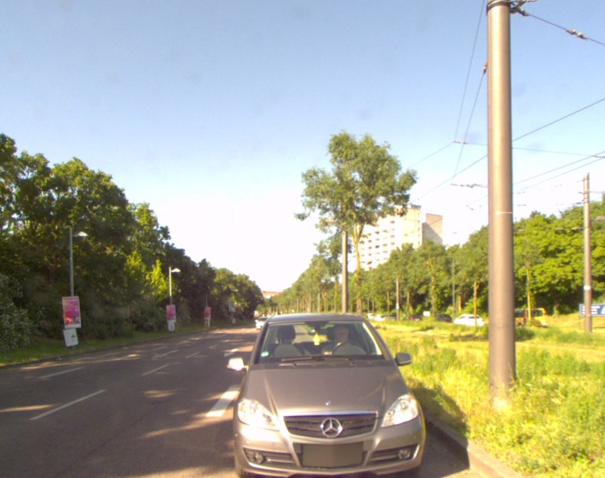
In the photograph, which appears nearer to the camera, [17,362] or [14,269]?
[17,362]

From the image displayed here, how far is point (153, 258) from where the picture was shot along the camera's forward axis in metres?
60.7

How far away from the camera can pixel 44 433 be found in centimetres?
683

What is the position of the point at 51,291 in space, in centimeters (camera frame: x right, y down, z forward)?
(-1528, 318, 2837)

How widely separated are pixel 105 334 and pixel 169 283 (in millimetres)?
19269

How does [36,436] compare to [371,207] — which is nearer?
[36,436]

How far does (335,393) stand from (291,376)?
64 centimetres

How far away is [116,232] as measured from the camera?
2929 cm

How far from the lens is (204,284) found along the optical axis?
59.4 meters

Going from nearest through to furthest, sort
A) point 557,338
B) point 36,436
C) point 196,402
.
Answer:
point 36,436 < point 196,402 < point 557,338

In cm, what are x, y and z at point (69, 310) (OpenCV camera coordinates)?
(-1203, 363, 2396)

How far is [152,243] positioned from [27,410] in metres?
51.3

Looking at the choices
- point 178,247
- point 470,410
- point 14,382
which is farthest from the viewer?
point 178,247

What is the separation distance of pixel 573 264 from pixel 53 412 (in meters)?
50.9

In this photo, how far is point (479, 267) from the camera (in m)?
38.1

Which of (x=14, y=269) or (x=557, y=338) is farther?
(x=14, y=269)

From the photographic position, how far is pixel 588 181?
85.1ft

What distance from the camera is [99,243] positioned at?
32.1 meters

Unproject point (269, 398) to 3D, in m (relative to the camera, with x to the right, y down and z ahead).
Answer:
(-0.32, 1.48, 4.33)

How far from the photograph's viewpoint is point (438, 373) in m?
9.94

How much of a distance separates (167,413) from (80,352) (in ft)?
56.2

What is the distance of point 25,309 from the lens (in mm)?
27207

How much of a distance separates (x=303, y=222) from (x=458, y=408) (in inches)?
619
